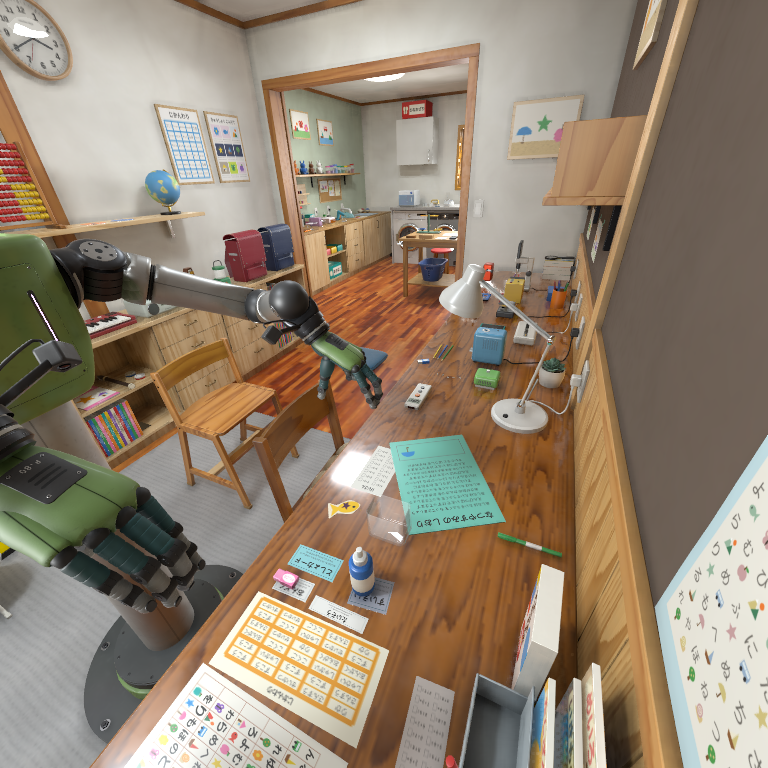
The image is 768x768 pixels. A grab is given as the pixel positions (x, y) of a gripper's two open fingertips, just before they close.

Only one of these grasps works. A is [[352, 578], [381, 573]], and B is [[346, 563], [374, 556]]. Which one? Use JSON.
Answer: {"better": "B", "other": "misses"}

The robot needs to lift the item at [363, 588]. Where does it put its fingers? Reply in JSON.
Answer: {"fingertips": [[346, 565], [375, 559]]}

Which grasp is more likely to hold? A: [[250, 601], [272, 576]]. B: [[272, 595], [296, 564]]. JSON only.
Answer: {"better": "B", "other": "slips"}

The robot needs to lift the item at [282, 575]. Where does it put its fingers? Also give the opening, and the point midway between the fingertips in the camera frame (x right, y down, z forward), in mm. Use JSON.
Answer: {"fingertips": [[279, 590], [293, 570]], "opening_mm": 44, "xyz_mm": [-191, 384, 691]}

